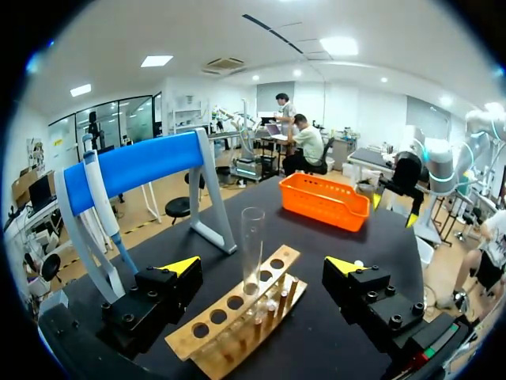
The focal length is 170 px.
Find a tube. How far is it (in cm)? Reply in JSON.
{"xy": [253, 241], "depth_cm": 14.7}
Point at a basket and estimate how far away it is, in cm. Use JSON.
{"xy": [320, 203], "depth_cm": 46.0}
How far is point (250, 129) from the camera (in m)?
2.953
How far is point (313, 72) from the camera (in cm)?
340.9
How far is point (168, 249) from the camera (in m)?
0.366
